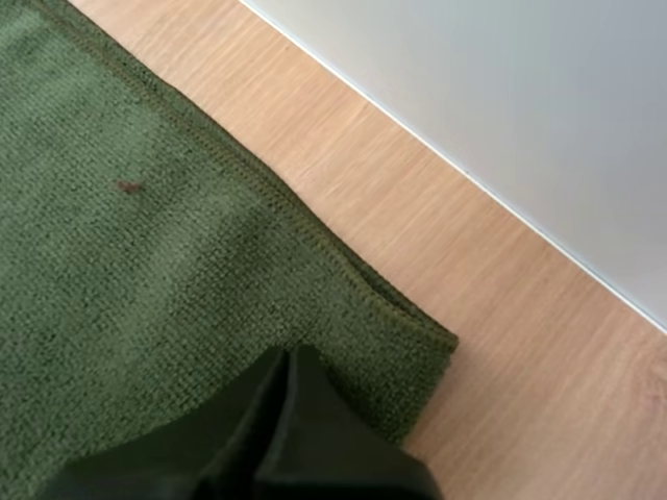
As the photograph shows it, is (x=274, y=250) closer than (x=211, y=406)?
No

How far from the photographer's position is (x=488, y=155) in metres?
0.135

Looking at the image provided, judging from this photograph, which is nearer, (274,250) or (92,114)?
(274,250)

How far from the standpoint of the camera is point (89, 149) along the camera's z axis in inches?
5.71

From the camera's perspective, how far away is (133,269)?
0.427 ft

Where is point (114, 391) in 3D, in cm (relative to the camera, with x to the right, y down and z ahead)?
(-6.7, 4.1, 11.9)

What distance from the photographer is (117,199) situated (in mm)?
138

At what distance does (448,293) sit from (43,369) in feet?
0.417

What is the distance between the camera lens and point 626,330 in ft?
0.396

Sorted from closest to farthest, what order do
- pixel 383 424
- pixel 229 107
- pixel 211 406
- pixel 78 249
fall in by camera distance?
pixel 211 406, pixel 383 424, pixel 78 249, pixel 229 107

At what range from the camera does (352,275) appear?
125 mm

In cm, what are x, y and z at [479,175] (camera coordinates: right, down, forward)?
(4.9, -2.7, 14.1)

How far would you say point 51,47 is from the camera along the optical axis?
0.161 meters

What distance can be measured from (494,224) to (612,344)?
0.050 m

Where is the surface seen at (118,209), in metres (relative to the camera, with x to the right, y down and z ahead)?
(-0.075, -0.015, 0.137)

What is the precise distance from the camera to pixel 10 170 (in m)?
0.144

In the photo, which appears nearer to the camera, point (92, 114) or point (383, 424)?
point (383, 424)

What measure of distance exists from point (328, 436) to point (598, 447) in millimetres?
92

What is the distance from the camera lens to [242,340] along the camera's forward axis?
0.398 feet

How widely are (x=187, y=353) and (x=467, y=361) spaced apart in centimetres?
8.5

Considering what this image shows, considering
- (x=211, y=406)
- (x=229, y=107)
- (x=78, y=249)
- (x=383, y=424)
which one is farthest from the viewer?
(x=229, y=107)

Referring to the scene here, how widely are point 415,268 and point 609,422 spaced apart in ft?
0.230

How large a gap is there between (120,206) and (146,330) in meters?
0.045
